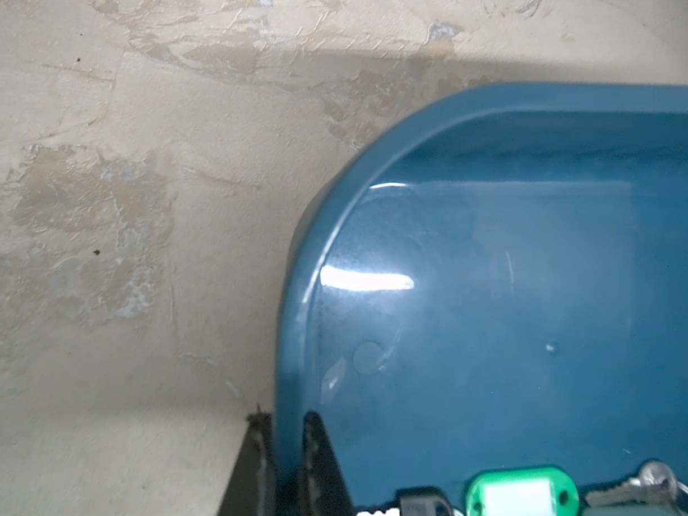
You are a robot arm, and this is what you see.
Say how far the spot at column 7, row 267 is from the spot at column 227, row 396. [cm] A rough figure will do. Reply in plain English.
Estimated: 11 cm.
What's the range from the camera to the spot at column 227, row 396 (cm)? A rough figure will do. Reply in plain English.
Depth: 16 cm.
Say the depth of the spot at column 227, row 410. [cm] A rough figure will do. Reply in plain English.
Close to 16 cm.
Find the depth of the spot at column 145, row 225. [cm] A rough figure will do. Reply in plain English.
I'd estimate 16 cm.
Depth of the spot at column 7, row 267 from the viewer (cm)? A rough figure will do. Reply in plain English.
The camera is 15 cm from the spot at column 7, row 267.
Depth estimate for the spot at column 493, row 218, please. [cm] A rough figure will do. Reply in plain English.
Depth: 16 cm.
